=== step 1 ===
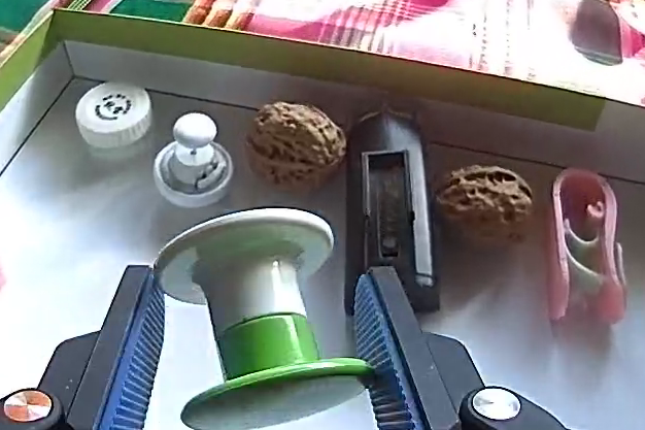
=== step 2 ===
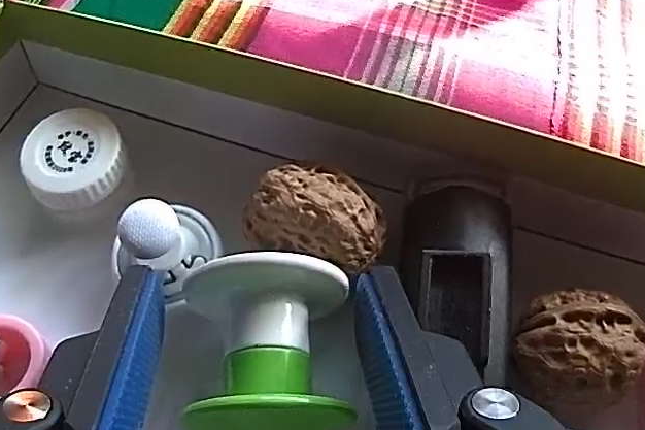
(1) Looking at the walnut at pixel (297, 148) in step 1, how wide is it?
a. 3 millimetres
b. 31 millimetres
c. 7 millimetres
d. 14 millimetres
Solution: b.
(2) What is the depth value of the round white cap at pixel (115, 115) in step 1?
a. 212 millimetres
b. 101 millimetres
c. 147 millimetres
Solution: a.
